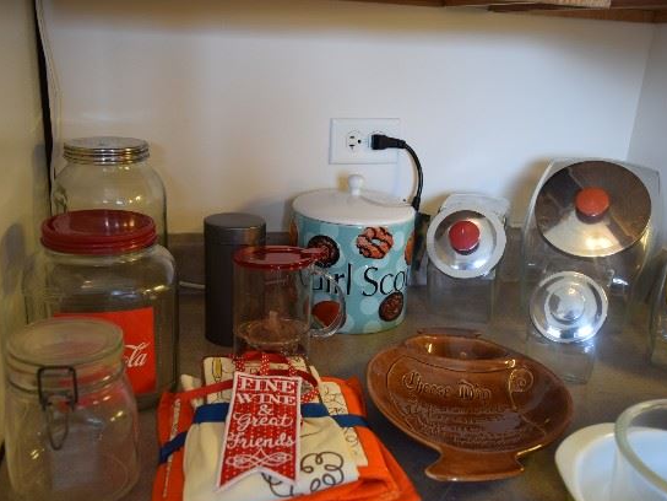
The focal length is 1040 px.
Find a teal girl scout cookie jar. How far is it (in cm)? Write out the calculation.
Position in the image: (358, 253)
Edge pixels: (339, 190), (383, 329)
Size in pixels = √((383 - 339)² + (329 - 190)²) = 146 px
Real size ≈ 20.9 cm
Distance from the camera = focal length · real size / size in pixels = 1040 · 20.9 / 146 = 148.9 cm
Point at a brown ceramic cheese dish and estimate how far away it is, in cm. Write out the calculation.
Position in the image: (468, 403)
Edge pixels: (368, 371), (562, 432)
Size in pixels = √((562 - 368)² + (432 - 371)²) = 203 px
Real size ≈ 25.8 cm
Distance from the camera = focal length · real size / size in pixels = 1040 · 25.8 / 203 = 132.2 cm
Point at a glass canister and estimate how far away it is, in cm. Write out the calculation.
Position in the image: (110, 287)
Edge pixels: (54, 216), (174, 378)
Size in pixels = √((174 - 54)² + (378 - 216)²) = 202 px
Real size ≈ 24.2 cm
Distance from the camera = focal length · real size / size in pixels = 1040 · 24.2 / 202 = 124.6 cm
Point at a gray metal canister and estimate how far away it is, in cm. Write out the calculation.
Position in the image: (223, 268)
Edge pixels: (212, 341), (234, 213)
Size in pixels = √((234 - 212)² + (341 - 213)²) = 130 px
Real size ≈ 17.9 cm
Distance from the camera = focal length · real size / size in pixels = 1040 · 17.9 / 130 = 143.2 cm
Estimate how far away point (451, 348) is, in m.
1.397
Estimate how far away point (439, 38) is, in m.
1.612
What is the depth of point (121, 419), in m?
1.153
